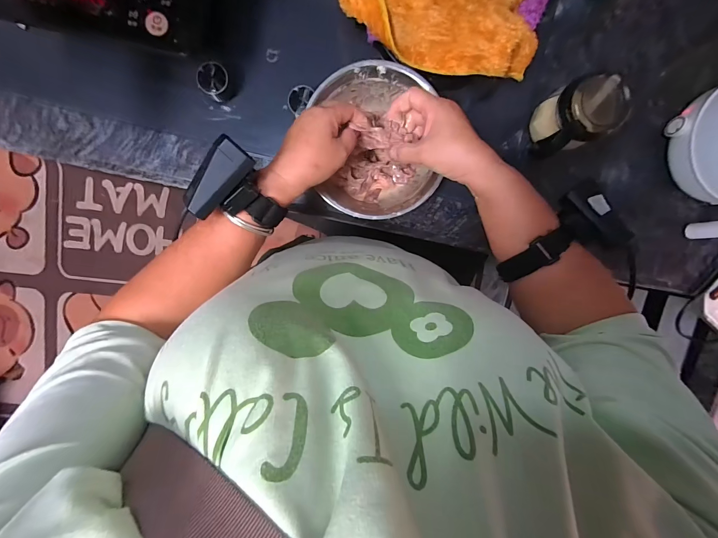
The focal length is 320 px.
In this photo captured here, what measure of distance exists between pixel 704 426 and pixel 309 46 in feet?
2.391

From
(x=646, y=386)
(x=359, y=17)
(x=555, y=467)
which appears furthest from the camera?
(x=359, y=17)

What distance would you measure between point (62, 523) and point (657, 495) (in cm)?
25.6

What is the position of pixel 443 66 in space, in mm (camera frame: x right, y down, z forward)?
(106, -253, 398)

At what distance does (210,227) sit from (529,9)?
453mm

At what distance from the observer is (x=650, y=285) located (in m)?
0.496

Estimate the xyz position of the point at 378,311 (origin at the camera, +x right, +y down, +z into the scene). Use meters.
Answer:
(0.015, 0.032, 0.243)

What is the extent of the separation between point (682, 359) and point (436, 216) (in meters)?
0.551

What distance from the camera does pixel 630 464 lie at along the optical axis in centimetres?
16.3

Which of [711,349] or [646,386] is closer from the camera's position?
[646,386]

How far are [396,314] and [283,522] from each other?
14.3cm

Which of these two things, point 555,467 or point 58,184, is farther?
point 58,184

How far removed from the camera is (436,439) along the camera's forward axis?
0.163m

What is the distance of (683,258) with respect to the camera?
0.498 metres

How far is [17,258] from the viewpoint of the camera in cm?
124.7

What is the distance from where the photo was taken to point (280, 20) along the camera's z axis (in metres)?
0.549

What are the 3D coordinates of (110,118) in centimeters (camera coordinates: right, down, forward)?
(-34.8, -21.1, 44.4)

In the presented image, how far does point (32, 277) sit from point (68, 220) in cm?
30.7

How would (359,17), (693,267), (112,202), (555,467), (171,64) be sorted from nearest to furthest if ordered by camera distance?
(555,467) < (359,17) < (171,64) < (693,267) < (112,202)

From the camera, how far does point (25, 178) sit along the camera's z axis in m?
1.210

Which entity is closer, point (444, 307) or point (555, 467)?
point (555, 467)

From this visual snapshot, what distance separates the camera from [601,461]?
6.34 inches

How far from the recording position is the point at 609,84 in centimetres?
37.7
